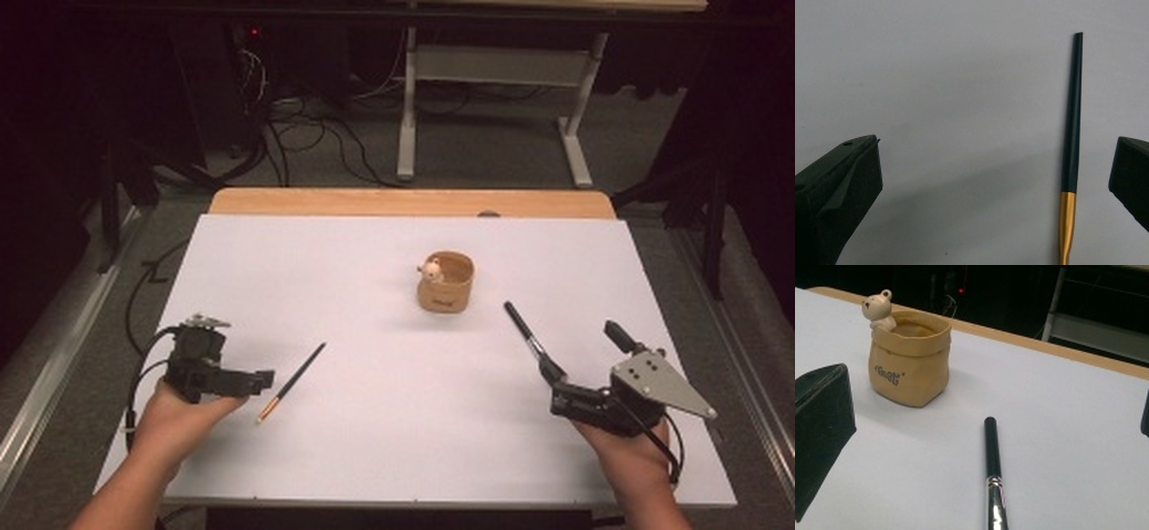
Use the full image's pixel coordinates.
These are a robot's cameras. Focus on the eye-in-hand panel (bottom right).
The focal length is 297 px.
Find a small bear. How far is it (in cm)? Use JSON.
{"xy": [877, 307], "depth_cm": 26.7}
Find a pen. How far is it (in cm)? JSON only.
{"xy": [994, 469], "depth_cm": 22.2}
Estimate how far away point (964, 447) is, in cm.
25.4
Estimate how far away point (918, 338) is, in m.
0.259
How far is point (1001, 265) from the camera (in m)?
1.696
